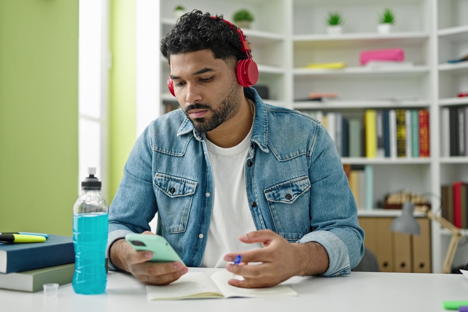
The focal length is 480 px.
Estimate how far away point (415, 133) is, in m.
3.266
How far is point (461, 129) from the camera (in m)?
3.170
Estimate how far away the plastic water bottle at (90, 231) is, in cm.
92.2
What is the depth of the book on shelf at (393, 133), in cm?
329.1
